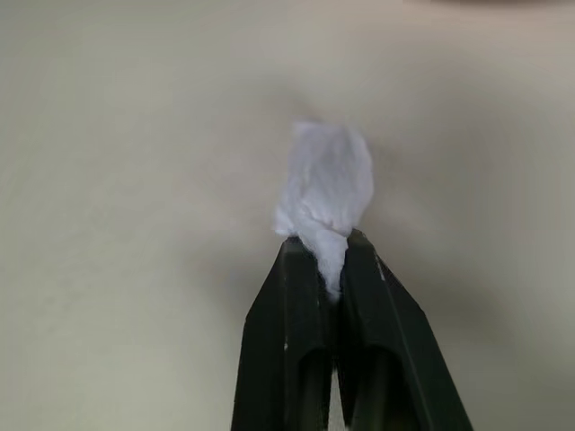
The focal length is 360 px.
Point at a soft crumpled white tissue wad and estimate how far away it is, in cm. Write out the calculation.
Location: (325, 193)
Opposite edges: (279, 201), (361, 218)
Size in pixels = √((361 - 279)² + (218 - 201)²) = 84 px
Real size ≈ 2.1 cm
Distance from the camera = focal length · real size / size in pixels = 360 · 2.1 / 84 = 9.0 cm
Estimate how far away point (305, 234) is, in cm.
7.7
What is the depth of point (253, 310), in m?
0.064
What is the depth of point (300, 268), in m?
0.068
